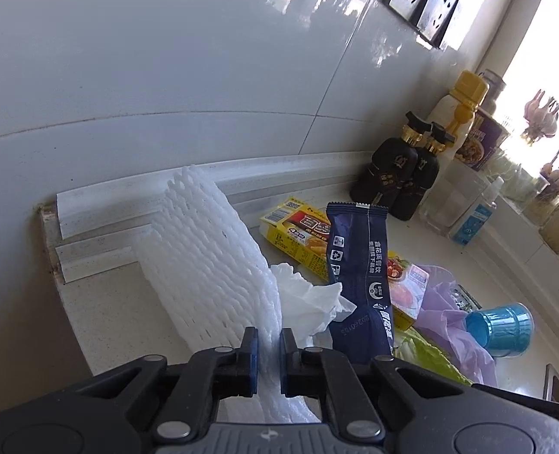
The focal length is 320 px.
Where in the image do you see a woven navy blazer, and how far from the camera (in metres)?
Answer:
No woven navy blazer visible
Check whether the camera can see a pale speckled tabletop. Reply YES or NO.
Answer:
YES
what is distance of the spot at pixel column 482, row 362 to the camera
I need it in metres. Leave out the unit.
Answer:
0.207
